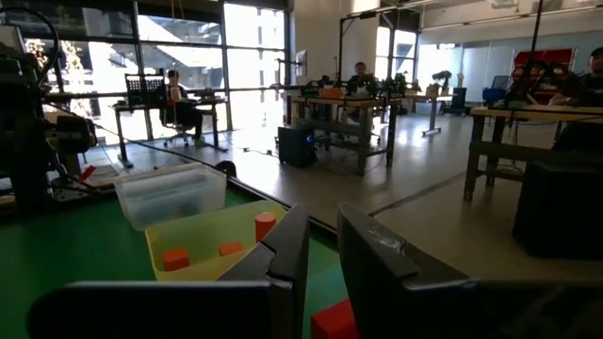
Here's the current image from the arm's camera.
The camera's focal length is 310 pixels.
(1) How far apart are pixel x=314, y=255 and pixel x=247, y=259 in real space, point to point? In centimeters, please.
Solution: 40.1
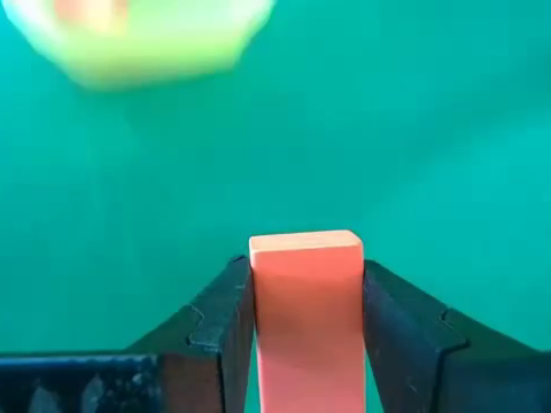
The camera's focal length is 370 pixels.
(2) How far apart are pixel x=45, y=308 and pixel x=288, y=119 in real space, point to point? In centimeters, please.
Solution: 16.4
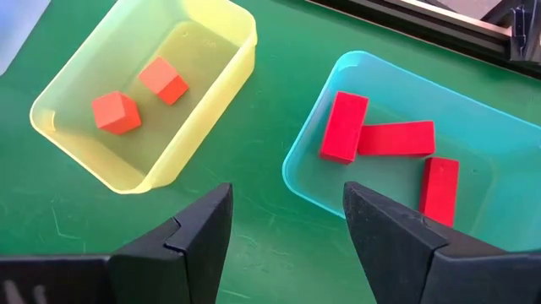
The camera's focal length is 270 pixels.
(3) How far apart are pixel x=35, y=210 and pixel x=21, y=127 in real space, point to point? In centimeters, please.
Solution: 10.2
